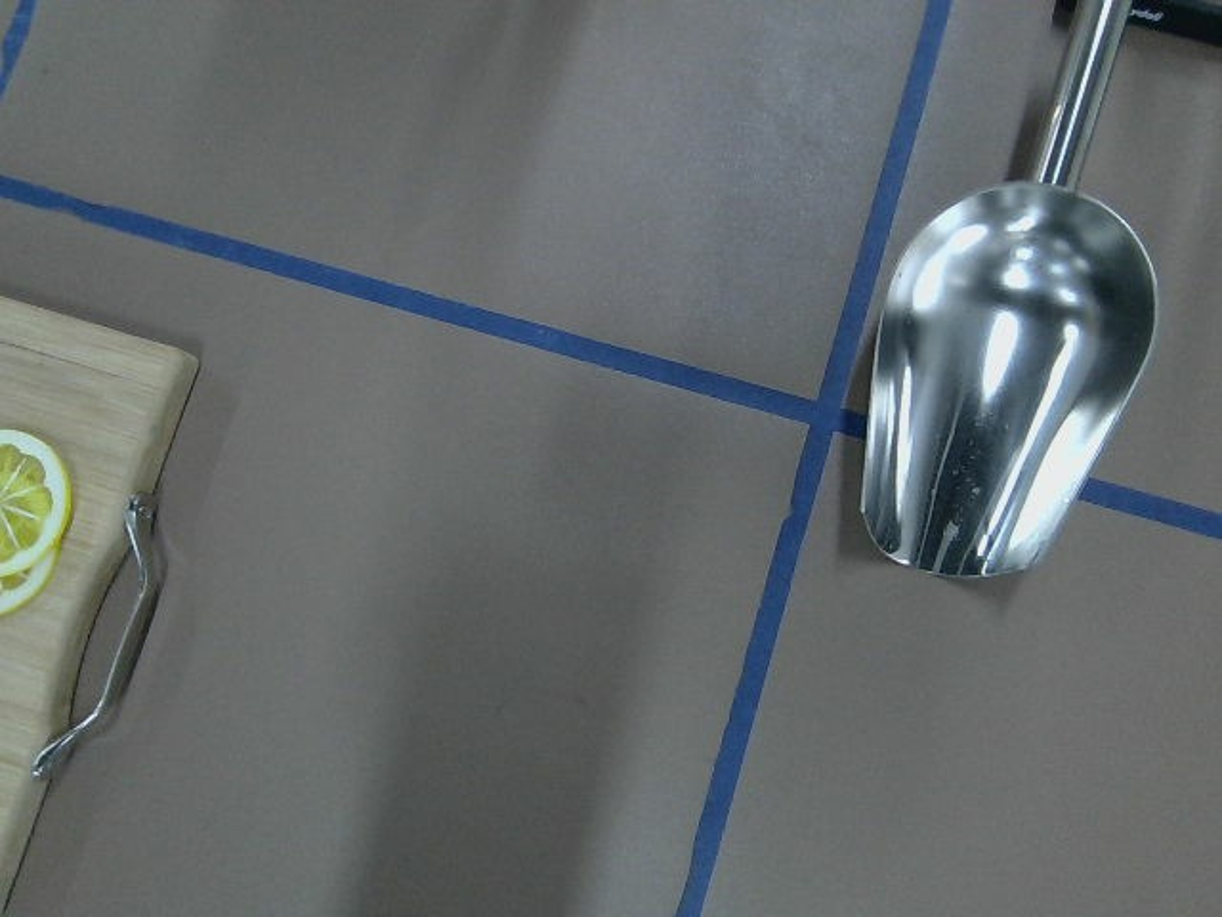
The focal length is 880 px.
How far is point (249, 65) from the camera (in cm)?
39.5
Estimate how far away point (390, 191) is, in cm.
38.3
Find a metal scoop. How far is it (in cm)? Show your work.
Location: (1003, 381)
Edges: (917, 237), (1150, 343)
Size in pixels = sqrt((1150 - 917)^2 + (343 - 237)^2) = 256 px
Real size: about 9.1 cm
Distance from the camera = focal length * real size / size in pixels = 880 * 9.1 / 256 = 31.3 cm
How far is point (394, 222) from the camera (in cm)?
38.1
